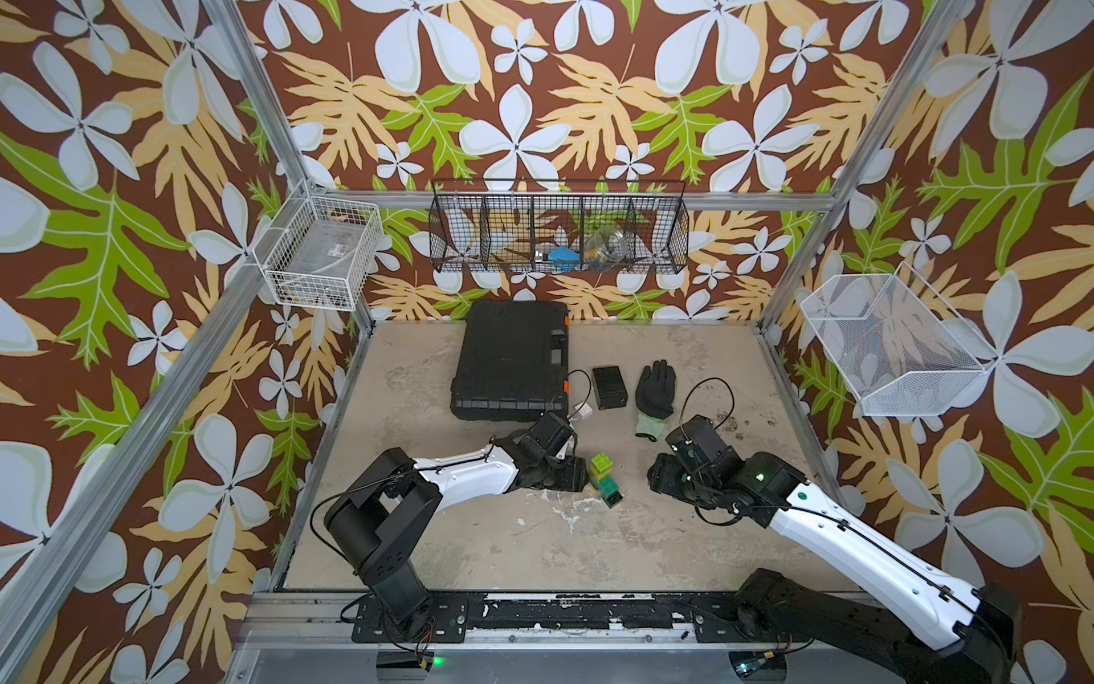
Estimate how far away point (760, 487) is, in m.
0.515
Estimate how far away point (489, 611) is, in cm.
76.9
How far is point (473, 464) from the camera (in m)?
0.574
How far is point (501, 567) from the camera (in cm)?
81.6
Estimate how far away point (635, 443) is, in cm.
98.7
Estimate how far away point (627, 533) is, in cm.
85.7
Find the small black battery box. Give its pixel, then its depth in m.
(611, 393), 1.013 m
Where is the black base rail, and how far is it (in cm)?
(395, 618), 62.2 cm
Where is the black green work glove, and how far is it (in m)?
(655, 393), 1.059 m
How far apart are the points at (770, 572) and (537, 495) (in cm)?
44.9
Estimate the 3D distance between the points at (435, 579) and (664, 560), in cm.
44.9
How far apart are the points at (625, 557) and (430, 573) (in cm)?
38.4
